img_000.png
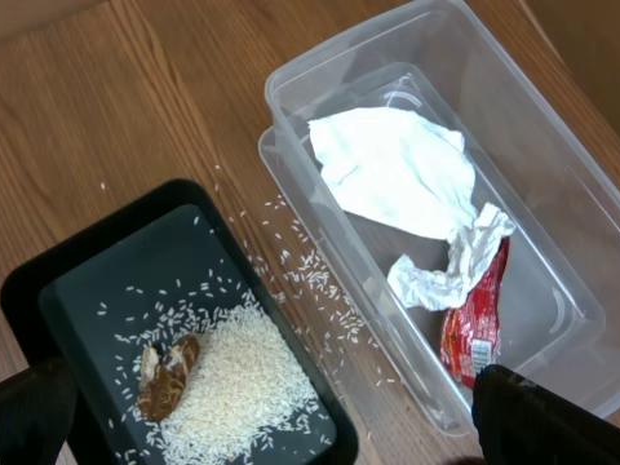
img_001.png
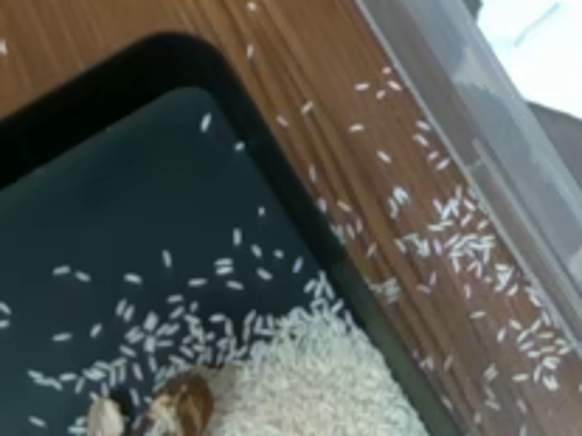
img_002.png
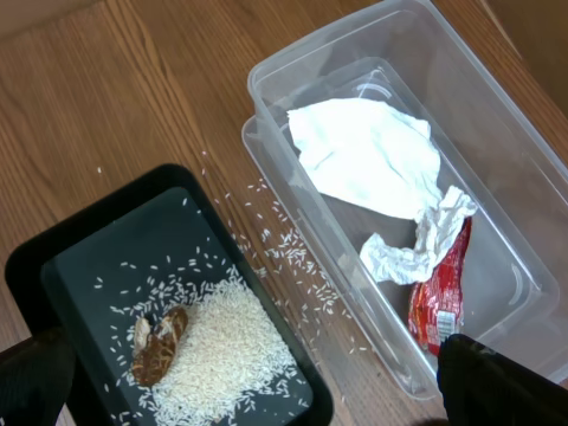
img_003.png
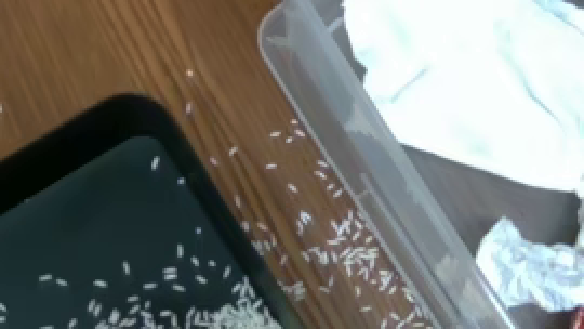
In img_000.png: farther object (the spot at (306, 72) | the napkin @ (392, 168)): The napkin @ (392, 168)
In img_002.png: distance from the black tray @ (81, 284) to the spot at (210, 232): 13.3 cm
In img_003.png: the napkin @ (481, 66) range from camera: 39.5 cm
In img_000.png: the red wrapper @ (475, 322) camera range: 37.2 cm
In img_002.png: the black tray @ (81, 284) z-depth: 35.6 cm
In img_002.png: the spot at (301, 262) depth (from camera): 38.7 cm
